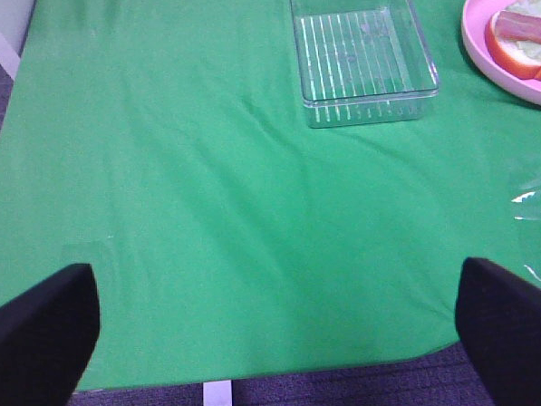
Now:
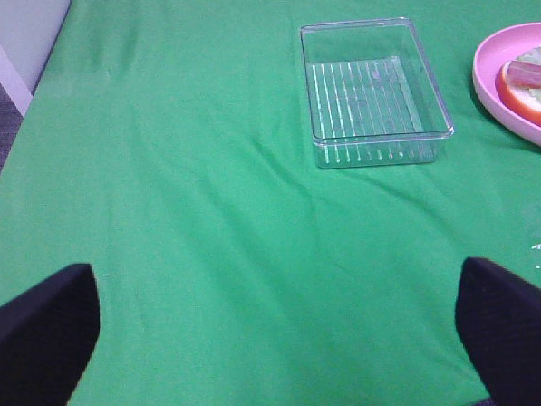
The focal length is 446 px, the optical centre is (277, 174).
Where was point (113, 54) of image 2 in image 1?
[97, 11]
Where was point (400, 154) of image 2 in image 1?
[389, 112]
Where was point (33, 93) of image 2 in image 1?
[20, 55]
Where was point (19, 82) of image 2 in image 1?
[4, 43]
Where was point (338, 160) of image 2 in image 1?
[328, 120]
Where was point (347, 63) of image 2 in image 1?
[336, 16]
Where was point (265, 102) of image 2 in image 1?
[256, 60]
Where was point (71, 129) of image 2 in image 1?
[62, 92]
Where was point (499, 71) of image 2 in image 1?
[488, 21]
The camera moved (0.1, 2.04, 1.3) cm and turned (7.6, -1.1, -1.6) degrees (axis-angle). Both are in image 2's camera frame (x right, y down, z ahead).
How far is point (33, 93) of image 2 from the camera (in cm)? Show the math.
Same point in image 1: (20, 55)
Lens distortion: small
Without the rotation = (20, 55) rotated by (-7.6, 1.1, 1.6) degrees = (40, 111)
Parallax in y = 111 − 93 = 18 px
Pixels from centre = 111 − 174 = -63 px
Depth = (focal length × move down − pixels from centre × move ahead) ÷ parallax = (446 × 2.04 − (-63) × 1.3) ÷ 18 = (909.84 − (-81.9)) ÷ 18 = 991.74 ÷ 18 = 55.1 cm
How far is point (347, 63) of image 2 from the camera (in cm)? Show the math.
Same point in image 1: (336, 16)
Lens distortion: small
Without the rotation = (336, 16) rotated by (-7.6, 1.1, 1.6) degrees = (346, 81)
Parallax in y = 81 − 63 = 18 px
Pixels from centre = 81 − 174 = -93 px
Depth = (focal length × move down − pixels from centre × move ahead) ÷ parallax = (446 × 2.04 − (-93) × 1.3) ÷ 18 = (909.84 − (-120.9)) ÷ 18 = 1030.74 ÷ 18 = 57.3 cm
